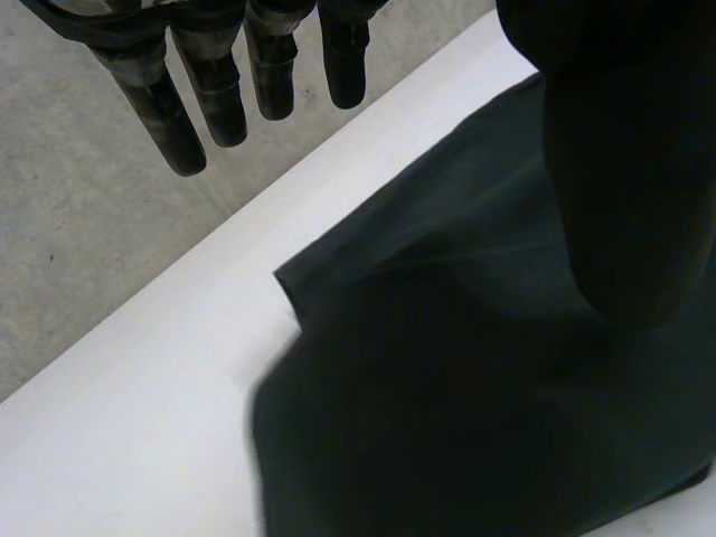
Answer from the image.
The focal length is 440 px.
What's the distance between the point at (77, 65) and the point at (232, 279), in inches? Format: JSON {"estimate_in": 12.3}
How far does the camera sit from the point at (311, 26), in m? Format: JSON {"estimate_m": 0.659}
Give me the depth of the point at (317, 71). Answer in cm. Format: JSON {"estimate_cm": 67.7}
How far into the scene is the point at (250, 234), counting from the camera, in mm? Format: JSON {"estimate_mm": 566}
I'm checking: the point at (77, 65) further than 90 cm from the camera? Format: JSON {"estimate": false}
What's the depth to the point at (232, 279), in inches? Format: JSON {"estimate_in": 20.0}
